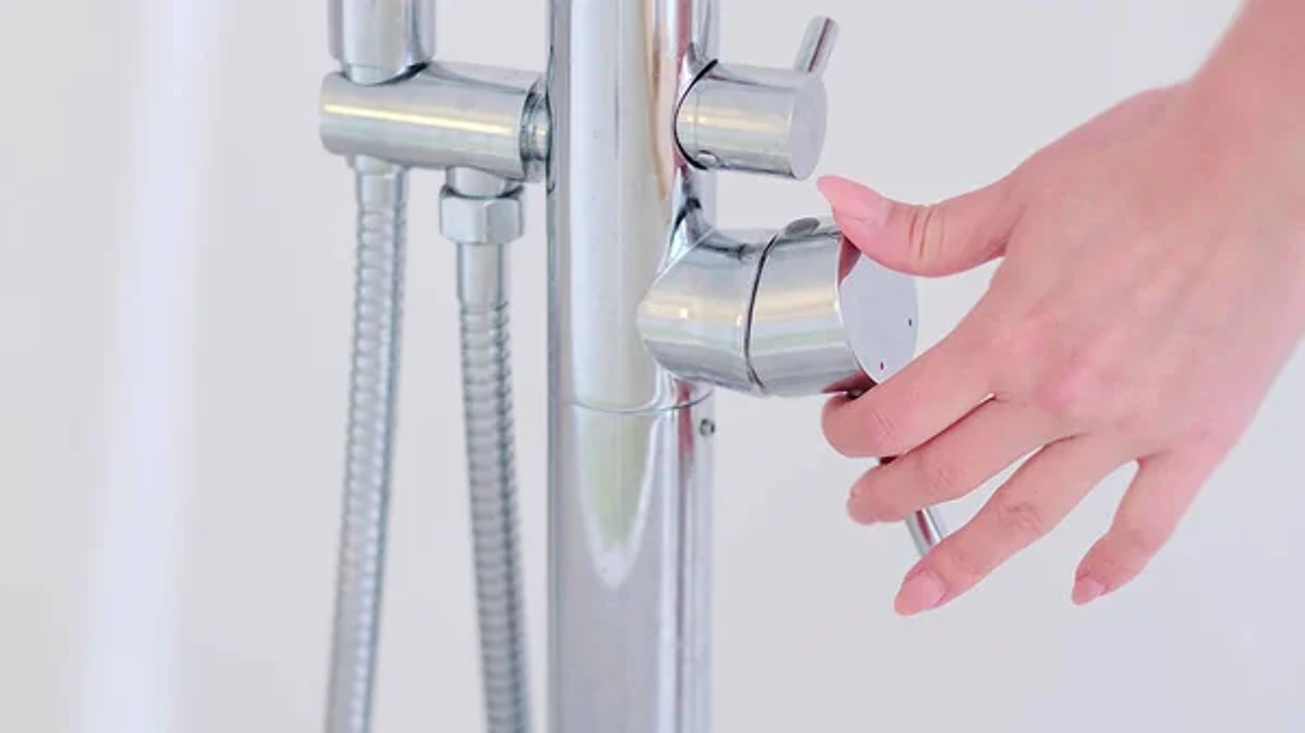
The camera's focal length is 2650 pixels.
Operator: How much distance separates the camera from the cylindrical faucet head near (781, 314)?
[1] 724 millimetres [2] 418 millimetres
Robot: [1]
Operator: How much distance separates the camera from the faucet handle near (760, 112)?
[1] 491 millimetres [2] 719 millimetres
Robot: [2]
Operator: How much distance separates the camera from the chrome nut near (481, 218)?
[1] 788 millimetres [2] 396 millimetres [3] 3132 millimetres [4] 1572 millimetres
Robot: [1]
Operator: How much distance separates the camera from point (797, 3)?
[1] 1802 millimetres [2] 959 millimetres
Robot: [2]
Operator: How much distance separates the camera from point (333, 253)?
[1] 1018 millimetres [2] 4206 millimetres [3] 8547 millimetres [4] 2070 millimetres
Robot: [1]
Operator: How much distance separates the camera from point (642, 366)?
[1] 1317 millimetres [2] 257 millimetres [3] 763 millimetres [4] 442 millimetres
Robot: [3]
